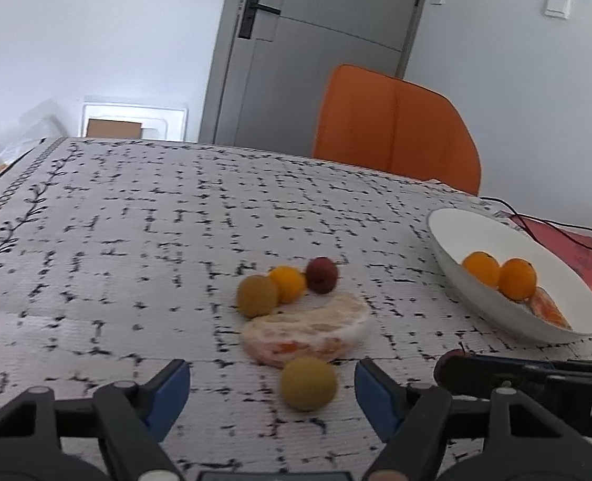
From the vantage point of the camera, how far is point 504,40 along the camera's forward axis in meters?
1.113

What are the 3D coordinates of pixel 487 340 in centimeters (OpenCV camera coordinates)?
(14.6, 7.3, 26.4)

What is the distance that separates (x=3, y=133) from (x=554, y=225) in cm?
203.1

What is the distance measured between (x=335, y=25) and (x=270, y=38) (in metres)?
0.298

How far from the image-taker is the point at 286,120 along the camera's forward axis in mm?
1704

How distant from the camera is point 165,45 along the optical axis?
4.653 feet

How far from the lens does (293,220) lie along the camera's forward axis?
34.4 cm

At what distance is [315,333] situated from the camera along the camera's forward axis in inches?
7.87

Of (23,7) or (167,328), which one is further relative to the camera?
(23,7)

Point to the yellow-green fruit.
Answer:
(309,383)

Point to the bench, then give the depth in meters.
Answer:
(78, 249), 0.232 meters

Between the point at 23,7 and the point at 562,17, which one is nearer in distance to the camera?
the point at 562,17

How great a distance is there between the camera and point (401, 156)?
88.5 centimetres

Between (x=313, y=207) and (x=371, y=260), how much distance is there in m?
0.091

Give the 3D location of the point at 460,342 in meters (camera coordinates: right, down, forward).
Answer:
(0.118, 0.070, 0.254)

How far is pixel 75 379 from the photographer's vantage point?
0.152 meters

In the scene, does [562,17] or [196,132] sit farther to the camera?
[196,132]

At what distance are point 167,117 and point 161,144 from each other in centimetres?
121.2

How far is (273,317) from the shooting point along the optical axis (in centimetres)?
21.6
